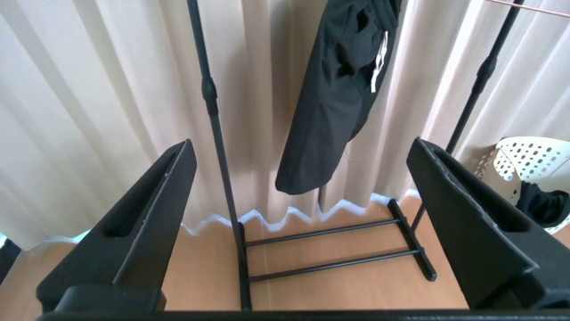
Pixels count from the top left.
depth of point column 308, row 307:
111.6 cm
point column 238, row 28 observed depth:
80.9 cm
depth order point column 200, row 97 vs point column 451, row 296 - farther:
Point column 451, row 296
